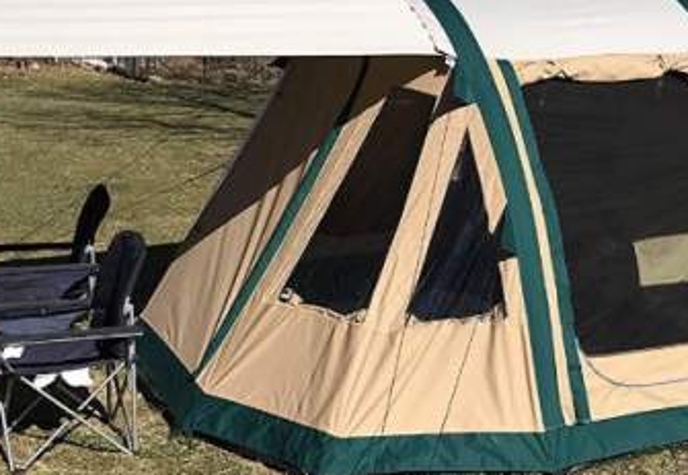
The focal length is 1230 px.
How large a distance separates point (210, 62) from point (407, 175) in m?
20.8

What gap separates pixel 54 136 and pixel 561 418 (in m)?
11.7

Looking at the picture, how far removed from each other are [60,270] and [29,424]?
0.79 m

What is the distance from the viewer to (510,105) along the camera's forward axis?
5.46 meters

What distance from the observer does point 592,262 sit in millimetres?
5556

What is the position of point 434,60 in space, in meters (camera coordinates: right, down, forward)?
(0.42, -0.82, 5.63)

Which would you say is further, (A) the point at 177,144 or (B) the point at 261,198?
(A) the point at 177,144

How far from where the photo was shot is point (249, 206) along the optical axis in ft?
20.7

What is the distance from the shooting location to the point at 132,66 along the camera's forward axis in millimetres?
24539

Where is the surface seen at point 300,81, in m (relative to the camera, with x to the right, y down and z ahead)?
(-0.23, -0.83, 6.54)

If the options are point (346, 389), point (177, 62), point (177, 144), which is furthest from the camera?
point (177, 62)

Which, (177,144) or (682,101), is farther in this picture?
(177,144)

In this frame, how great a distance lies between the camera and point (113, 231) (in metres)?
10.4

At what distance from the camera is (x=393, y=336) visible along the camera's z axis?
17.5 ft

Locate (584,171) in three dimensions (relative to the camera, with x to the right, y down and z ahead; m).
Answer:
(1.11, -0.30, 5.62)

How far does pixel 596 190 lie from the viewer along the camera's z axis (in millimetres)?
5636

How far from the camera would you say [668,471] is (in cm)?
539

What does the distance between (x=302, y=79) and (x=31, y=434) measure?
225 centimetres

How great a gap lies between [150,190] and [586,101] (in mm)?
7310

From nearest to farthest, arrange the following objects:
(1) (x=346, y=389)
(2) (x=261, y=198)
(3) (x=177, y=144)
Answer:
(1) (x=346, y=389)
(2) (x=261, y=198)
(3) (x=177, y=144)

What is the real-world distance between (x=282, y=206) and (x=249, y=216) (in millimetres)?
325

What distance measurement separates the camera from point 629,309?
5586 millimetres

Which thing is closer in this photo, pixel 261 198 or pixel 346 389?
pixel 346 389
